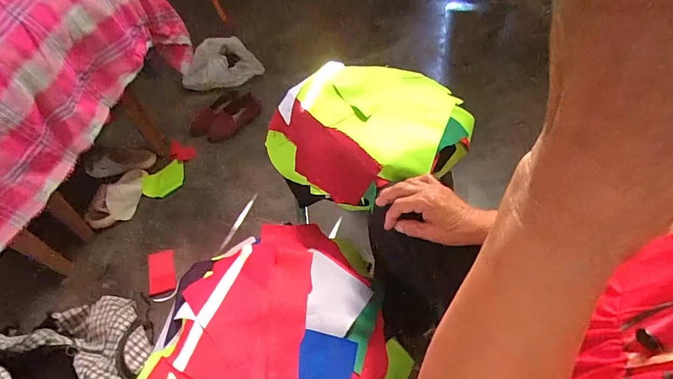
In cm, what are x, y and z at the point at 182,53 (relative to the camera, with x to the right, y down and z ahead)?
(-53.4, -47.0, 135.7)

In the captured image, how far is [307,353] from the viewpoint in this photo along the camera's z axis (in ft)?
1.774

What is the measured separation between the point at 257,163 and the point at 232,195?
14.1cm

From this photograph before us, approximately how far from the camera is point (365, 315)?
0.571 metres

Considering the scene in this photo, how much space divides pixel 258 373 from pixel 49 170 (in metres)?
0.712

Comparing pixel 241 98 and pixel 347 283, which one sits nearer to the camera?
pixel 347 283

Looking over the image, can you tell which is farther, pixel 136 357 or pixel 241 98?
pixel 241 98

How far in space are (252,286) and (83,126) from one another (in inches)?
25.66

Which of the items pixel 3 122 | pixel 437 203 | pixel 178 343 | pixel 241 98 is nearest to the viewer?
pixel 437 203

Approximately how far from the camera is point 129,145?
1441mm

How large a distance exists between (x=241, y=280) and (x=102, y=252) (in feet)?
2.640

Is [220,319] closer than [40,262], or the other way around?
[220,319]

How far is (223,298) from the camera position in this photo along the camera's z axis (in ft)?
1.948

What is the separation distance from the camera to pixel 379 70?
0.868 meters

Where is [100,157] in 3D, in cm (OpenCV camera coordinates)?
(-85.8, -11.4, 142.0)

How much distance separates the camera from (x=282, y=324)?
1.843ft

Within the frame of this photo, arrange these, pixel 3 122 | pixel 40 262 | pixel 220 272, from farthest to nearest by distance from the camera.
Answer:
pixel 40 262 > pixel 3 122 > pixel 220 272

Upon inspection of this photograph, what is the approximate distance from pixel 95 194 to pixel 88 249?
0.172m

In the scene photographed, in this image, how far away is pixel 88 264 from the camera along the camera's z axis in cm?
114.5

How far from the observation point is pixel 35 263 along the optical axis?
104.0cm

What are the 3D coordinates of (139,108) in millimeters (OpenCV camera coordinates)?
(-685, -283, 1364)

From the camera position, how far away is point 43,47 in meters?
0.822

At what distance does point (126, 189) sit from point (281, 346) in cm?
99.8
